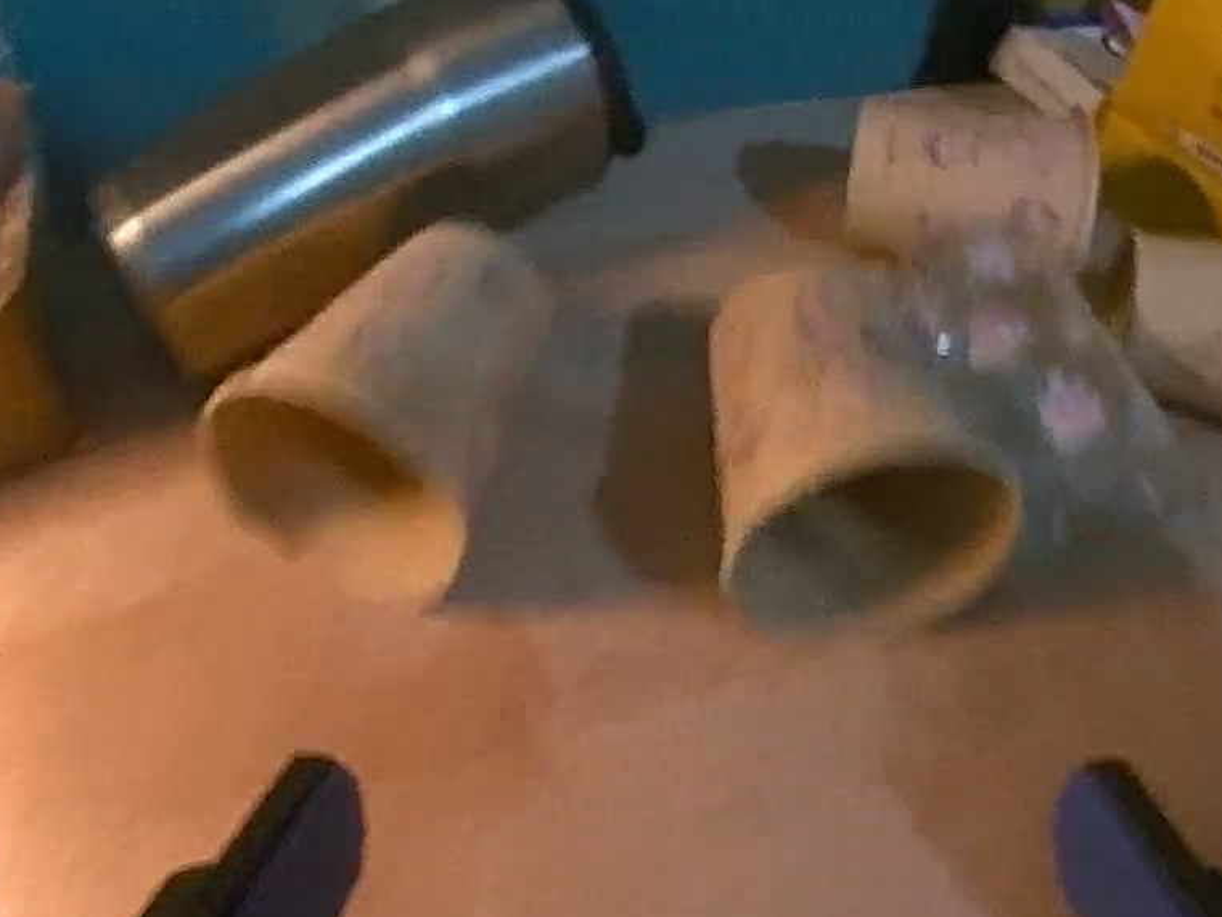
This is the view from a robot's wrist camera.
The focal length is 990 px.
What would the cup at (405,420) measure tip to tip (centimeters)? Number only.
9.0
